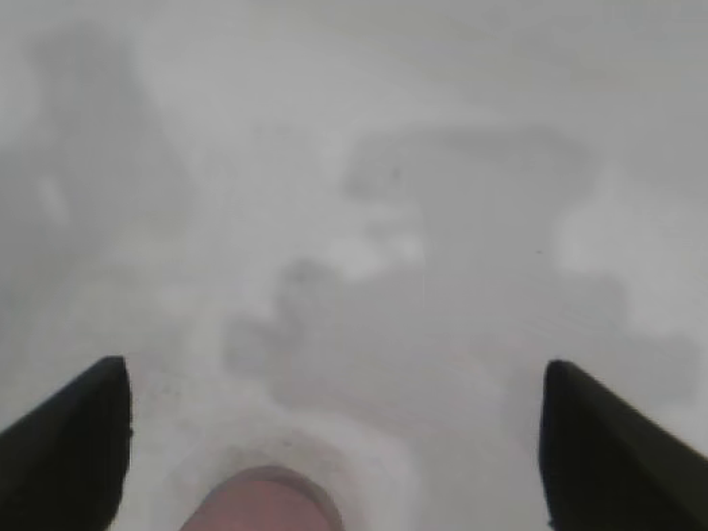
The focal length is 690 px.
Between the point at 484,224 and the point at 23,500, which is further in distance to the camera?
the point at 484,224

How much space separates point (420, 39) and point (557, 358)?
0.406 feet

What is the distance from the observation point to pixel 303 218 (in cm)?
25.6

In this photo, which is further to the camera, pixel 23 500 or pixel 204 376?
pixel 204 376

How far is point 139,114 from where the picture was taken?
263 millimetres

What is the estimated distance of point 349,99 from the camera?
25.3 centimetres

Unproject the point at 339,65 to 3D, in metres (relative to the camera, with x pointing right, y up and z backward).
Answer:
(-0.005, 0.074, -0.253)

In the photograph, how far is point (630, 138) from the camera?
0.791 feet

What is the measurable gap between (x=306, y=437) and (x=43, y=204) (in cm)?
13.5

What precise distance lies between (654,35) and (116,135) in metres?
0.199

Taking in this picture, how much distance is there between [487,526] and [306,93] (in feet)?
0.551

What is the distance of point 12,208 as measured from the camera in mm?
271

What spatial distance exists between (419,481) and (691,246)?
124 mm

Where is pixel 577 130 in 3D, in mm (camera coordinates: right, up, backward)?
(78, 47, -243)

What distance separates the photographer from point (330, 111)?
0.834 feet

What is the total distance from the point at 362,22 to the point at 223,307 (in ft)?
0.388

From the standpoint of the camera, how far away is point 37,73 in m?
0.268

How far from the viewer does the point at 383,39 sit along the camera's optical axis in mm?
251

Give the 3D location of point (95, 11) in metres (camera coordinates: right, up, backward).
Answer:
(-0.101, 0.099, -0.265)

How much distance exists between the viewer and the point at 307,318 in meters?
0.257
